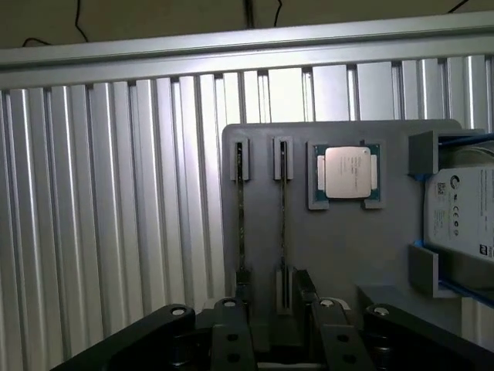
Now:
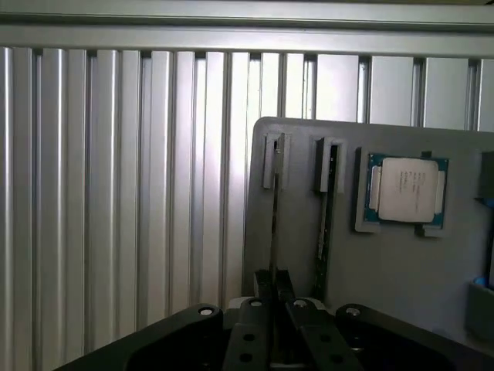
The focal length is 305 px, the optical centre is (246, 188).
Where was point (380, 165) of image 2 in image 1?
[323, 154]
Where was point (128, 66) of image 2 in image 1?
[118, 94]
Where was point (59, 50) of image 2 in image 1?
[64, 87]
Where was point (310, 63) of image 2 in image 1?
[263, 77]
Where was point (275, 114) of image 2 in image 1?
[238, 121]
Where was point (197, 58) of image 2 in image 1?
[172, 82]
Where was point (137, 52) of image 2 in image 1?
[125, 82]
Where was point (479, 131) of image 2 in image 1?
[406, 119]
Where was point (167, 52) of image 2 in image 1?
[148, 80]
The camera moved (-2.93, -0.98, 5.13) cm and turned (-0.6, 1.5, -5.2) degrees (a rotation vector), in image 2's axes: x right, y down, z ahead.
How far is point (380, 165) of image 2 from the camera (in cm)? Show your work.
Same point in image 1: (323, 154)
Lens distortion: small
With the camera's turn undone = (323, 154) rotated by (0.6, -1.5, 5.2) degrees = (318, 158)
Shift in x = 318 - 380 = -62 px
Pixels from centre = 318 - 246 = 72 px
Depth = (focal length * move right - pixels from centre * move ahead) / shift = (305 * (-2.93) - 72 * 5.13) / (-62) = (-893.65 - 369.36) / (-62) = -1263.01 / (-62) = 20.4 cm
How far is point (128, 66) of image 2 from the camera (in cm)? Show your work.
Same point in image 1: (118, 94)
Lens distortion: small
With the camera's turn undone = (118, 94) rotated by (0.6, -1.5, 5.2) degrees = (117, 78)
Shift in y = 78 - 66 = 12 px
Pixels from centre = 78 - 188 = -110 px
Depth = (focal length * move down - pixels from centre * move ahead) / shift = (305 * (-0.98) - (-110) * 5.13) / 12 = (-298.9 - (-564.3)) / 12 = 265.4 / 12 = 22.1 cm
